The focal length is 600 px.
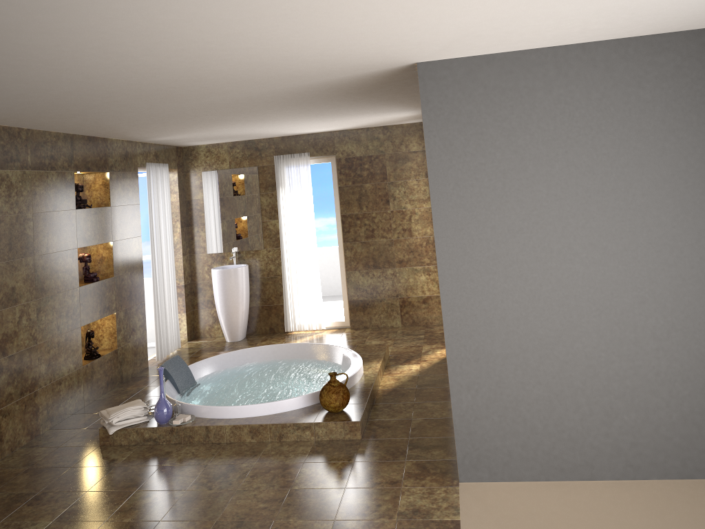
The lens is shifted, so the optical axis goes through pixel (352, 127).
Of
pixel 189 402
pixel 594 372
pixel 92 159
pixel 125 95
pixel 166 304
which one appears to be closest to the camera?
pixel 594 372

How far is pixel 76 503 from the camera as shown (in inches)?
143

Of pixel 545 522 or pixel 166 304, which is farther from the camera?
pixel 166 304

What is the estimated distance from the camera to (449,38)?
3151 millimetres

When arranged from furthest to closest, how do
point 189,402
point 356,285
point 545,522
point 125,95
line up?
1. point 356,285
2. point 189,402
3. point 125,95
4. point 545,522

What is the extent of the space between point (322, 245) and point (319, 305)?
15.6m

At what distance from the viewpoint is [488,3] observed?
2.57 metres

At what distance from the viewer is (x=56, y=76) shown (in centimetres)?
323

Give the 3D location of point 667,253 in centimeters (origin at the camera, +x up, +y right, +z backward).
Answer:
(-72, 180, -340)

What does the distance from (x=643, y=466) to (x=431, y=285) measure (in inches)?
159

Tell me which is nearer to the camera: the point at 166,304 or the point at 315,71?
the point at 315,71

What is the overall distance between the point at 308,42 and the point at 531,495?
2.74 meters

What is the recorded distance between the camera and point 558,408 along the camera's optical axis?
3423 millimetres

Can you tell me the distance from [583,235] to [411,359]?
3083 mm

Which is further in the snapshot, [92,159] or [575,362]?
[92,159]

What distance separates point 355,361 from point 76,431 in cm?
235

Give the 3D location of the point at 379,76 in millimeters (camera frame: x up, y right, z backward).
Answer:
(352, 186, -4071)

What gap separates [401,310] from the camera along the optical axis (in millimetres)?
7347

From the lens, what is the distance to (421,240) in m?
7.38

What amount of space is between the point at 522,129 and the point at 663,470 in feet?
6.71

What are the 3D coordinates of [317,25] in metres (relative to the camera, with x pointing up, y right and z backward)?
(0.46, -0.16, -2.67)

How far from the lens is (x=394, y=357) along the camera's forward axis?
609cm

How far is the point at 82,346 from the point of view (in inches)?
233
